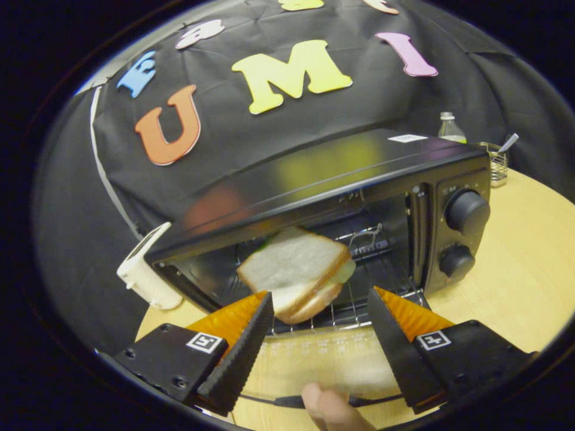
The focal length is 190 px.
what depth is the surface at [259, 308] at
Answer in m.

0.115 m.

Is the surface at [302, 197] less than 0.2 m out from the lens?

Yes.

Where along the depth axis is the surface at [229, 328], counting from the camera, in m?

0.087 m.

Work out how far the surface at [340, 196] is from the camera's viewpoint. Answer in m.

0.098 m.

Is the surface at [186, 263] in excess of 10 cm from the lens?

Yes.

